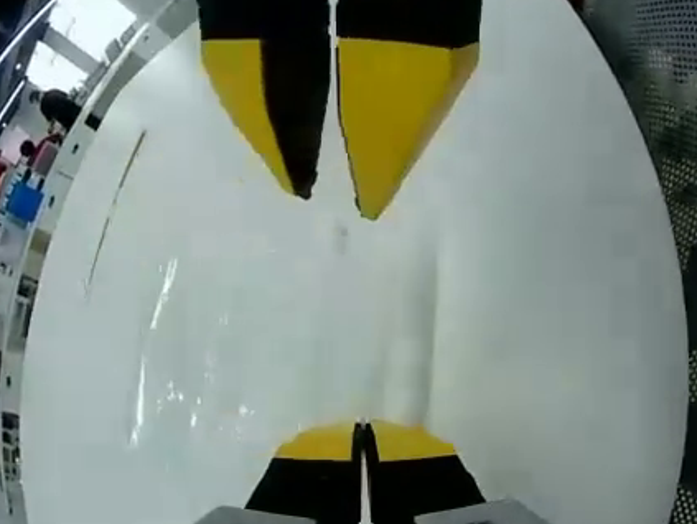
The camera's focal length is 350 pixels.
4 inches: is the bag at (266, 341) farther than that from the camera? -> yep
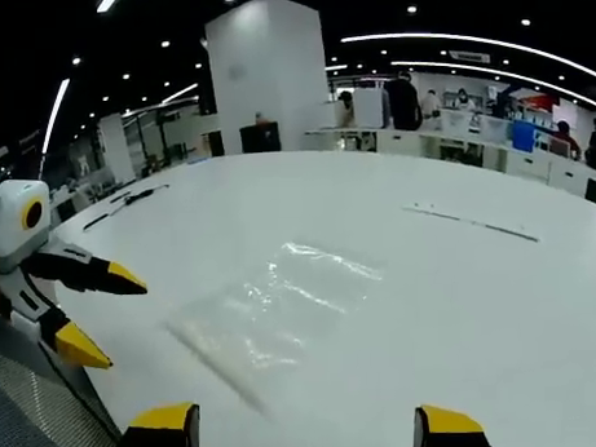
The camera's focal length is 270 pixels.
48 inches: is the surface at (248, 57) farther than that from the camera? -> yep
